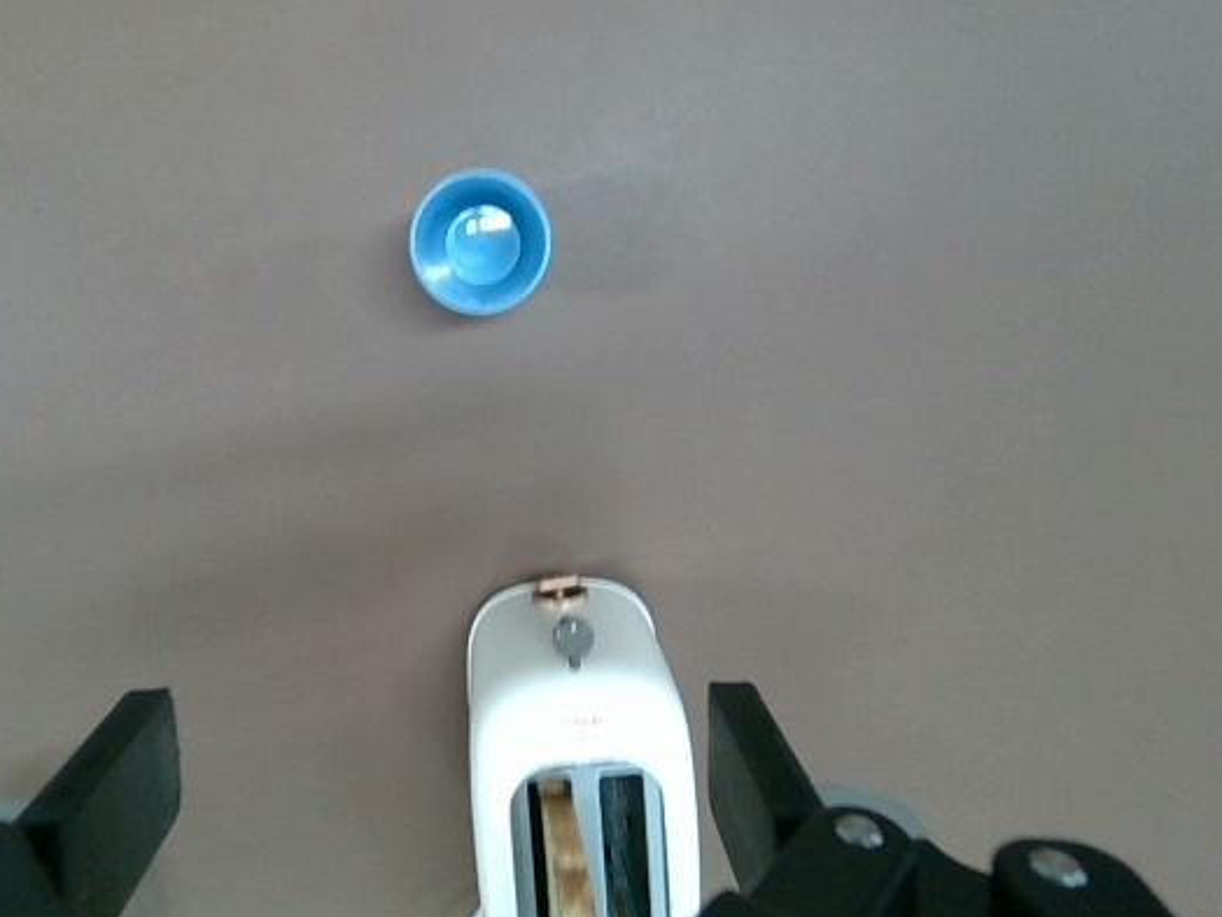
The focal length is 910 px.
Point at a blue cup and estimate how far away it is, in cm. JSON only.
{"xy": [479, 234], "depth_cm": 59.8}
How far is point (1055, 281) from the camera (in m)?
0.631
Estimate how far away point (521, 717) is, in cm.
51.8
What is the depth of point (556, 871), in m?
0.498
